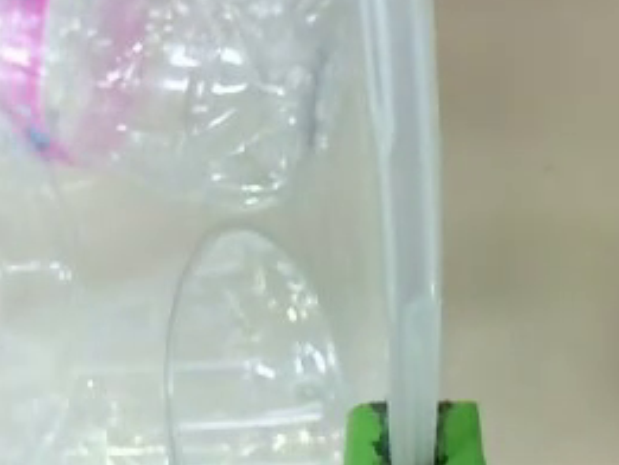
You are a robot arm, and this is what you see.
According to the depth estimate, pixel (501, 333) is 0.367 m from the camera.
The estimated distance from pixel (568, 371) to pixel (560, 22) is 0.156 m.
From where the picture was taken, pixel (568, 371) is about 0.370 m away.
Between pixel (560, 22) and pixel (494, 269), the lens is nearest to pixel (560, 22).
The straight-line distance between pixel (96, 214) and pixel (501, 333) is 0.179 m.
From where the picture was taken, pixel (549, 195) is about 0.337 m away.
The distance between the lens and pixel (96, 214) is 0.314 m.
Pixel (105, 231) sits 0.316 m from the camera.
